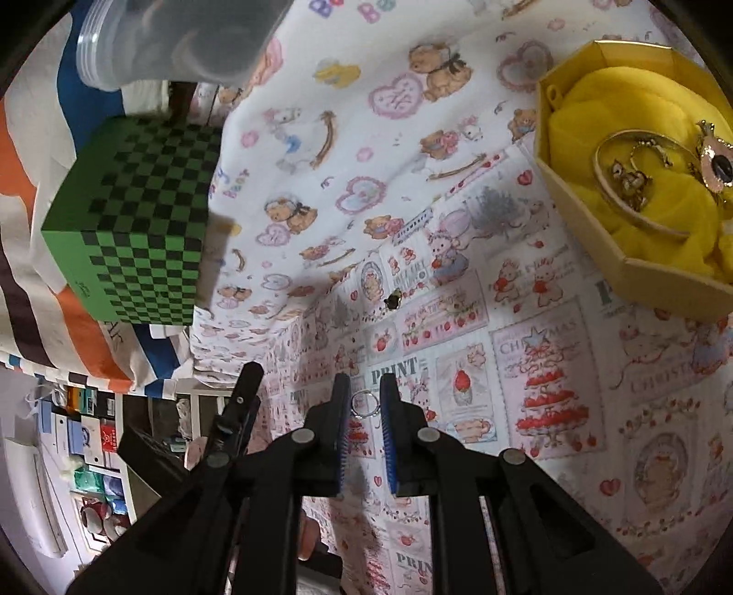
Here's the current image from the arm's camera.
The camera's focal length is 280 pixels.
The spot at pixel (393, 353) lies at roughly 21 cm from the camera.
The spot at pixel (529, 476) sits 5 cm from the camera.
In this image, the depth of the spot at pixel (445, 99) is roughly 11 cm.
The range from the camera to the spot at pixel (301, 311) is 34 cm.
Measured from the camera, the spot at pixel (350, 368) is 25 cm away.
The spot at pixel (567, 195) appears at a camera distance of 7 cm.
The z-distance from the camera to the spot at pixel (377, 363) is 22 cm.
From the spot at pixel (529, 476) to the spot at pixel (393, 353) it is 15 cm.
